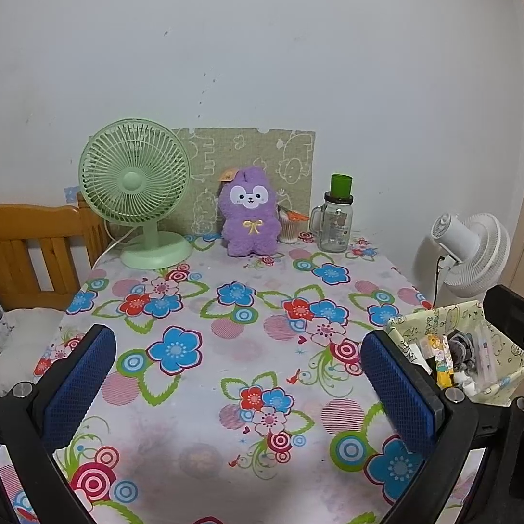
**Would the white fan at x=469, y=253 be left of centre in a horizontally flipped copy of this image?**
yes

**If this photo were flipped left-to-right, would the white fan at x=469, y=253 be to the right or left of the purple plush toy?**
left

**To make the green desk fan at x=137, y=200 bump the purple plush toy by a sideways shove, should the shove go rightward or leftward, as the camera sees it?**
rightward

